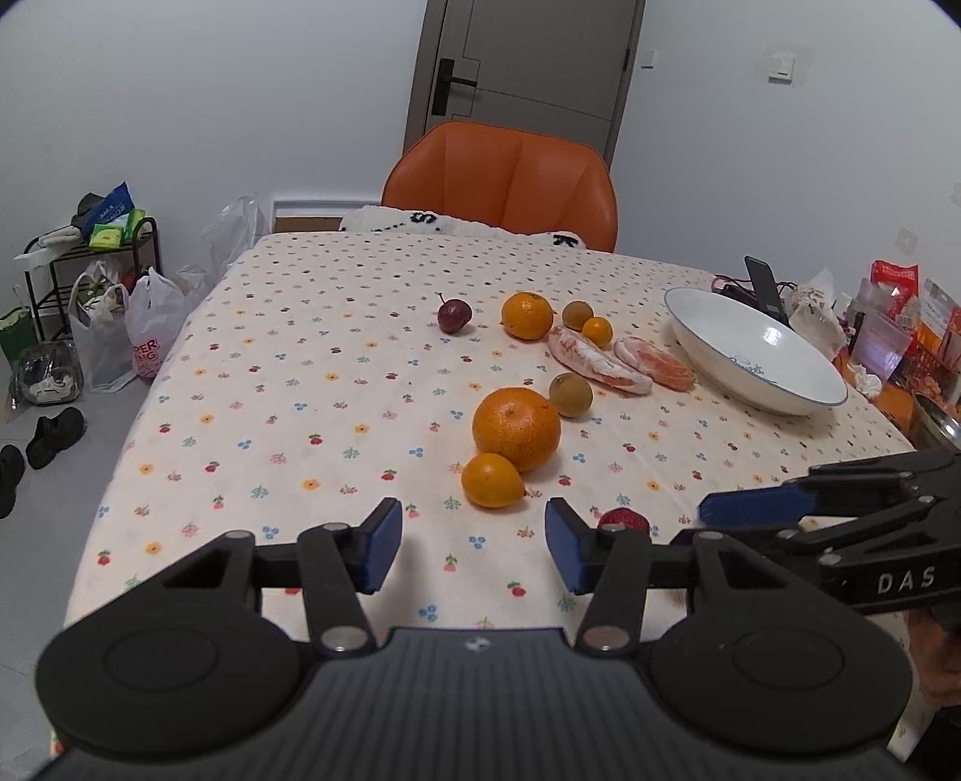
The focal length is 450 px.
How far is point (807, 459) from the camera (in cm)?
28.0
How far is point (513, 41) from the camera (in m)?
1.310
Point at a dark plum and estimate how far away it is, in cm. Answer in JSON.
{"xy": [454, 316], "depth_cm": 32.7}
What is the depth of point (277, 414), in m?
0.230
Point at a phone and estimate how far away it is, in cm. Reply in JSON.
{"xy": [766, 289], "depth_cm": 52.6}
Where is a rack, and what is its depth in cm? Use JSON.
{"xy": [143, 240], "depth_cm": 125.6}
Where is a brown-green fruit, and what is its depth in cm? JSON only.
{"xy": [571, 394], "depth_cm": 26.4}
